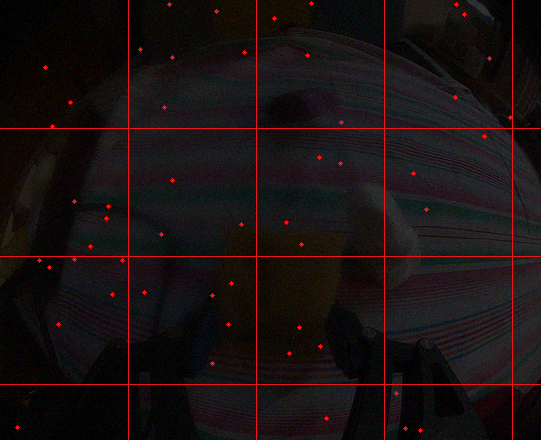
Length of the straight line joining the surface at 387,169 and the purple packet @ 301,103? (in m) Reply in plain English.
That's roughly 0.095 m.

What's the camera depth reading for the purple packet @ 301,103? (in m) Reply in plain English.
I'd say 0.149 m.

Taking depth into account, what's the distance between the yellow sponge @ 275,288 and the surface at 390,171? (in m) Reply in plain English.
approx 0.145 m

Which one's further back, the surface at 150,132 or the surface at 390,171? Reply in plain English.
Farther: the surface at 150,132

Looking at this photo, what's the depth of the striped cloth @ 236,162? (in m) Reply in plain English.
About 0.167 m.

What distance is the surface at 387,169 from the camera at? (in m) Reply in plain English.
Looks like 0.156 m.

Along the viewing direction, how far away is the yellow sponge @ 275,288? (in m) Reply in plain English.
0.096 m, roughly.

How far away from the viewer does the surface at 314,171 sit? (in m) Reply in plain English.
It's 0.158 m away.

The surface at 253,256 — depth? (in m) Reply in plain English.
The camera is 0.103 m from the surface at 253,256.

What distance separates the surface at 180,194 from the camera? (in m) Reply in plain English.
Its depth is about 0.159 m.

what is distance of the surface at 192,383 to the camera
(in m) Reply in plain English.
About 0.104 m.

